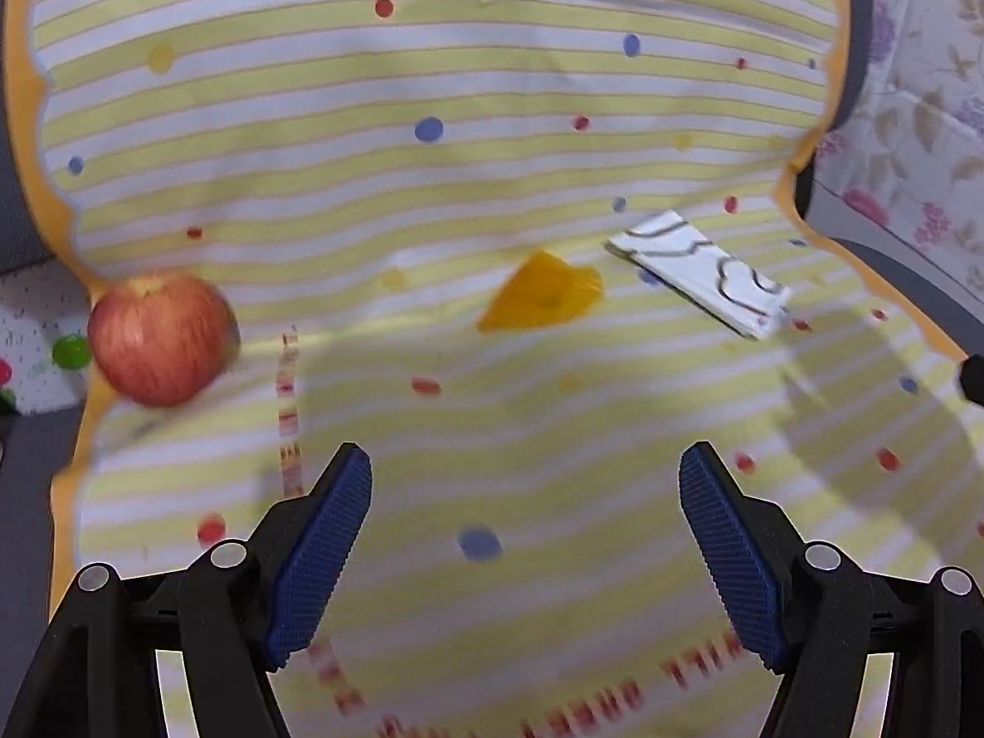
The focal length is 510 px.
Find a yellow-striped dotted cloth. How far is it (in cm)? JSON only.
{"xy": [435, 88], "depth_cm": 23.8}
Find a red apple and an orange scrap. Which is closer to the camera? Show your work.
Red apple: at (159, 339), depth ≈ 20.0 cm
Orange scrap: at (543, 295), depth ≈ 30.7 cm
Comparison: 20.0 < 30.7
Closer: red apple
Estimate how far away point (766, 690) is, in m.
0.133
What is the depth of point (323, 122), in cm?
22.2
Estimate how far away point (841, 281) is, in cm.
35.4
